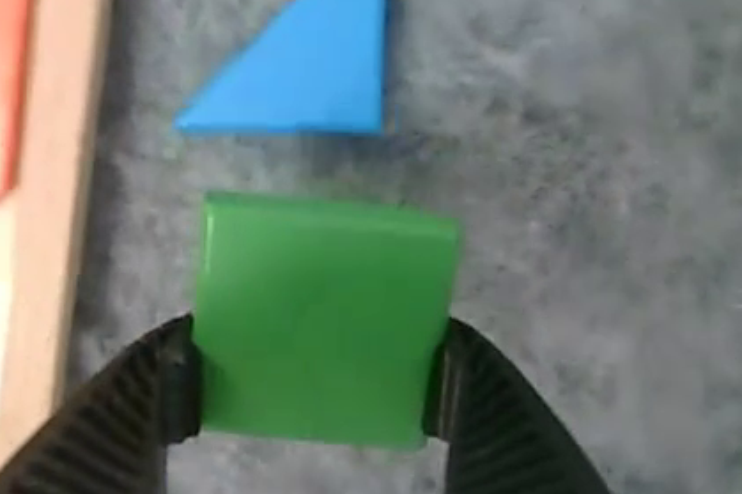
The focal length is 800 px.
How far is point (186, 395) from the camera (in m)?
0.111
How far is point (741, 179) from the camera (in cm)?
14.2
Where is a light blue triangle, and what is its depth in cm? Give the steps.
Pixel: (310, 48)
Edge pixels: (278, 15), (383, 115)
Apparent span = sqrt((383 - 278)^2 + (115 - 15)^2) = 145 px
Actual span: about 2.3 cm
Distance from the camera = focal length * actual span / apparent span = 800 * 2.3 / 145 = 12.7 cm
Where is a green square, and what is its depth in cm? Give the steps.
Pixel: (321, 321)
Edge pixels: (195, 309), (444, 331)
Apparent span = sqrt((444 - 195)^2 + (331 - 309)^2) = 250 px
Actual span: about 3.6 cm
Distance from the camera = focal length * actual span / apparent span = 800 * 3.6 / 250 = 11.5 cm
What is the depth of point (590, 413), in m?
0.154
